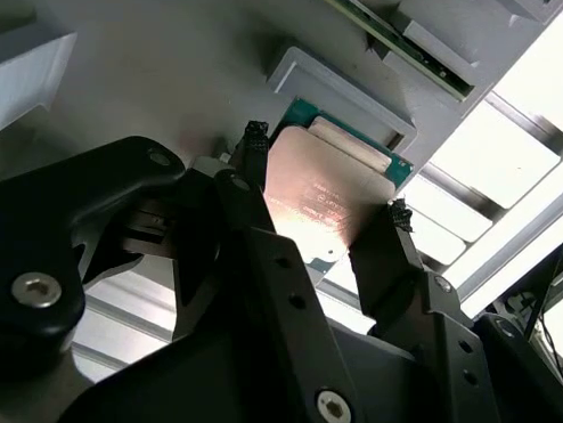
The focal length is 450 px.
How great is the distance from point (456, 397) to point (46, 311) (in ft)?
0.217

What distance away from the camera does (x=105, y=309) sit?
25.0 centimetres

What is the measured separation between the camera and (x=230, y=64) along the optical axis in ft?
0.558

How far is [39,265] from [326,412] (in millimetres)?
47

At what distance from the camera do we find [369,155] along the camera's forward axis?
140 millimetres

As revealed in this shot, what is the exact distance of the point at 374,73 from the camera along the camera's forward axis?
6.68 inches

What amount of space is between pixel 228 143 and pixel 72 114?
0.064 metres

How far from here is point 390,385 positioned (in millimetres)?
80

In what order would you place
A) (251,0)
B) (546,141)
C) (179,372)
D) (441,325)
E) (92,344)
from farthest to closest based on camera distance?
(92,344), (546,141), (251,0), (441,325), (179,372)

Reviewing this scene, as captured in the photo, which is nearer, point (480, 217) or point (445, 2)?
point (445, 2)

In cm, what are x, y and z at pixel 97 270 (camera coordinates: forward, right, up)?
(9.9, -4.1, -1.3)

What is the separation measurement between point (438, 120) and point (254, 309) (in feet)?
0.436

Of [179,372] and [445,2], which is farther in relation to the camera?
[445,2]

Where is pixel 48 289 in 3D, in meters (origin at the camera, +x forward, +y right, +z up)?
(0.065, -0.034, -0.011)

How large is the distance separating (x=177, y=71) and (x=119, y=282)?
4.74 inches

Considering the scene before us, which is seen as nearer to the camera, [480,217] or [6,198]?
[6,198]

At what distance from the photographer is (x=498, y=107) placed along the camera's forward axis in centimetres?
18.3

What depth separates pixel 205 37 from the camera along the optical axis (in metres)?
0.165

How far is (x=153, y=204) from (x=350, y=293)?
0.522ft

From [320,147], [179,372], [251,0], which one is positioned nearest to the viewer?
[179,372]

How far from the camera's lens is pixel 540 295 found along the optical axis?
989mm

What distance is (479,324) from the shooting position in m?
0.109

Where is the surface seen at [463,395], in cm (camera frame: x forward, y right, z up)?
(7.7, 3.2, -3.2)
